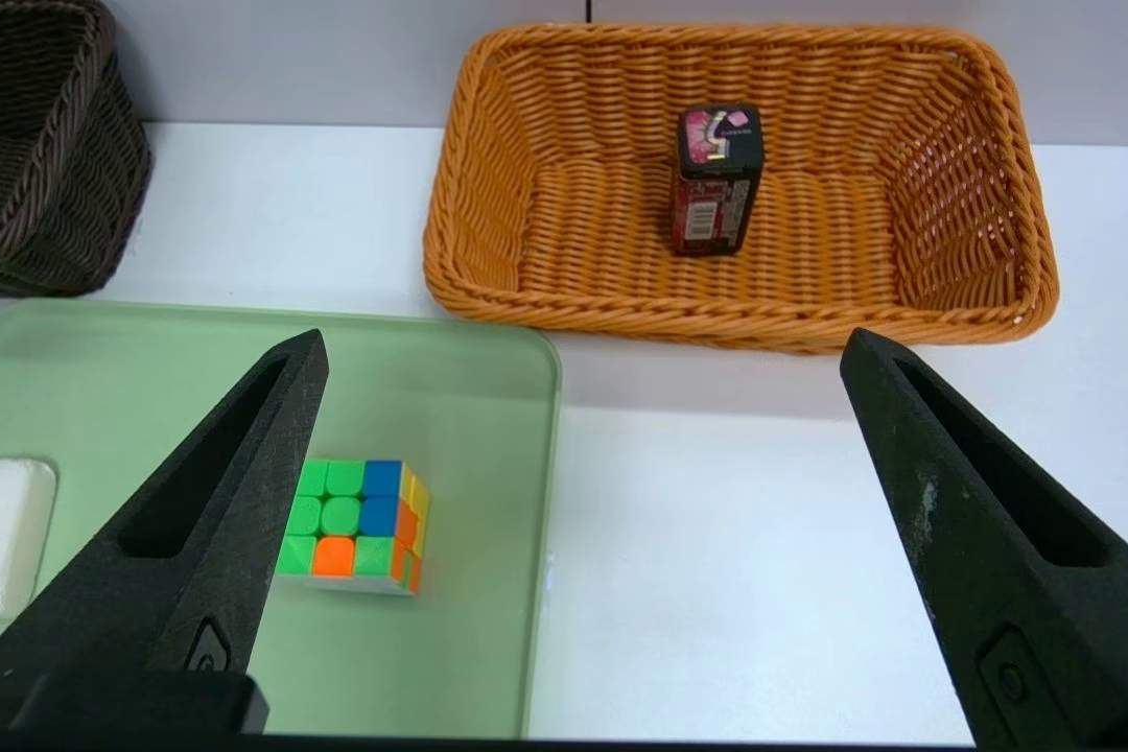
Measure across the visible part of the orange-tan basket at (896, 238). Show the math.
True span ≈ 29.8 cm
Opposite edges: (435, 186), (1040, 190)
Apparent span = √((1040 - 435)² + (190 - 186)²) = 605 px
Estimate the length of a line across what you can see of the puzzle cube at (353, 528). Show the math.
True span ≈ 6.0 cm
Opposite edges: (346, 589), (362, 460)
Apparent span = √((362 - 346)² + (589 - 460)²) = 130 px
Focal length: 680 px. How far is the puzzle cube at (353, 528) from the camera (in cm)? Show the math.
Distance from the camera = focal length × true span / apparent span = 680 × 6.0 / 130 = 31.4 cm
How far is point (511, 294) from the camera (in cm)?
32.7
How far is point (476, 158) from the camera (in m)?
0.38
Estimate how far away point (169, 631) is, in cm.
6.5
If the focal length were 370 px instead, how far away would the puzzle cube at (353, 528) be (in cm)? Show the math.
Distance from the camera = focal length × true span / apparent span = 370 × 6.0 / 130 = 17.1 cm
